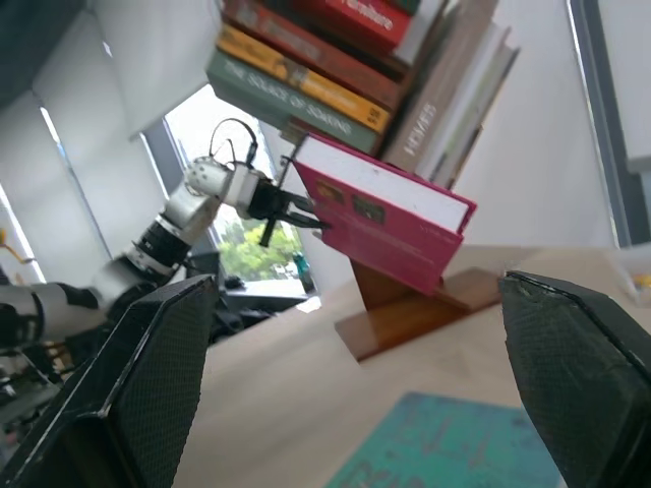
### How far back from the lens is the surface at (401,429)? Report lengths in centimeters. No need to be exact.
Maybe 34 cm.

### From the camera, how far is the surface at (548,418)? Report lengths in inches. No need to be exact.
Approximately 3 in.

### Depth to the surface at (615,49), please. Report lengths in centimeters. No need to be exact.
That's 76 cm.

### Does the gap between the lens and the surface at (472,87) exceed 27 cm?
Yes

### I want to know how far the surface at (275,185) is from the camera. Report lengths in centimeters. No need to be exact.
The depth is 55 cm.

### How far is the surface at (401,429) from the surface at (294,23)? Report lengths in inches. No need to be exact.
The distance is about 17 in.

